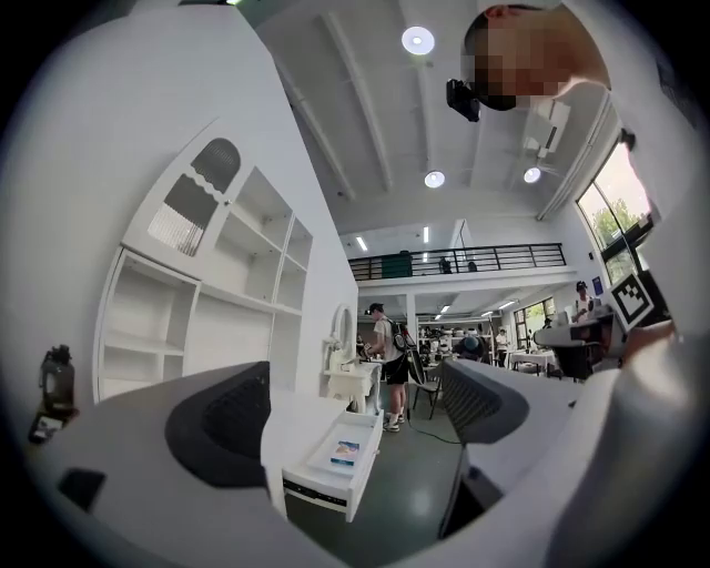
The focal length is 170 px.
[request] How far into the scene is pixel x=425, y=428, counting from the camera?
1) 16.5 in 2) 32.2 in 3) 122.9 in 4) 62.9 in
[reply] 4) 62.9 in
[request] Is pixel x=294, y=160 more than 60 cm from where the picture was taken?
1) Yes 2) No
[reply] 1) Yes
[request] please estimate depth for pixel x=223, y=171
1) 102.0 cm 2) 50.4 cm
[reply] 2) 50.4 cm
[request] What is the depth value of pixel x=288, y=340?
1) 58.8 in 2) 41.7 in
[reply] 2) 41.7 in
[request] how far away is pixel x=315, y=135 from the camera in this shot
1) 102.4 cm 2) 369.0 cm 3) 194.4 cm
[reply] 2) 369.0 cm
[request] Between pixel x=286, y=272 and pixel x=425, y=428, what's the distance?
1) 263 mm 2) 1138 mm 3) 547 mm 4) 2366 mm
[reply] 4) 2366 mm
